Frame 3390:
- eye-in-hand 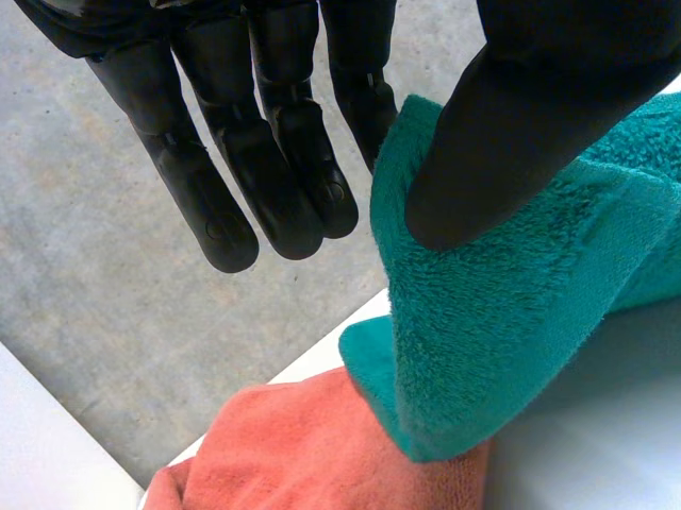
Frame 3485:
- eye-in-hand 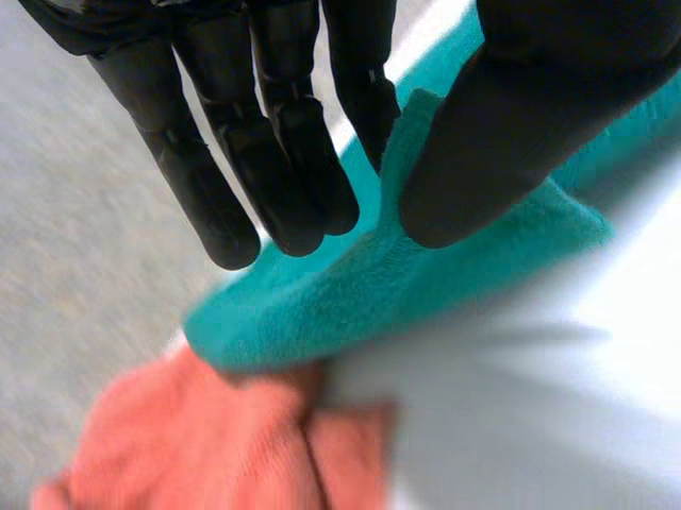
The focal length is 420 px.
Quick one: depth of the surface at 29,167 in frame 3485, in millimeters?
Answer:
Roughly 555 mm.
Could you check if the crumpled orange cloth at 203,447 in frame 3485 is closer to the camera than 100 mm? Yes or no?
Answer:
No.
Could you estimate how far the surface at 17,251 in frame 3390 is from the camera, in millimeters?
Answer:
Roughly 551 mm.
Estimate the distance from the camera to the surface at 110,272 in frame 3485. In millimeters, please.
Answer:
Roughly 604 mm.
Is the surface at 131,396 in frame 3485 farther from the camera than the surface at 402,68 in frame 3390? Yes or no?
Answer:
No.
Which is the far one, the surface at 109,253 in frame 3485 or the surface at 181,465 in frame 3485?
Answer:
The surface at 109,253 in frame 3485.
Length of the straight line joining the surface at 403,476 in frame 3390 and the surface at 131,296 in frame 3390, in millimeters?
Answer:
Roughly 489 mm.
